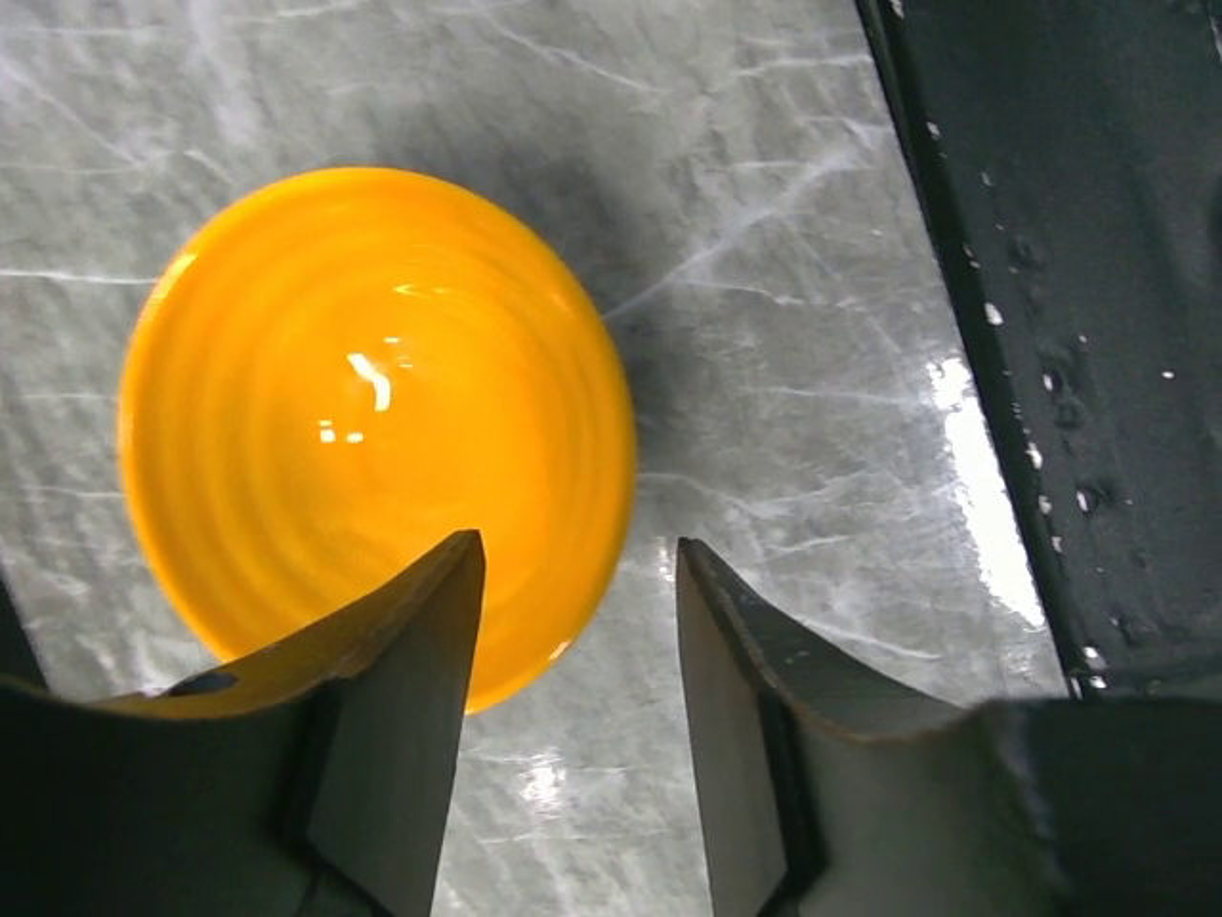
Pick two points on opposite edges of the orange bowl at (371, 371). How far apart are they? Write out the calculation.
True span ≈ 12.4 cm
Opposite edges: (122, 376), (631, 480)
Span in the image = √((631 - 122)² + (480 - 376)²) = 520 px
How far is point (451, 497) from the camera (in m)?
0.21
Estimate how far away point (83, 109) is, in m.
0.24
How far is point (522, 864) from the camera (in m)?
0.25
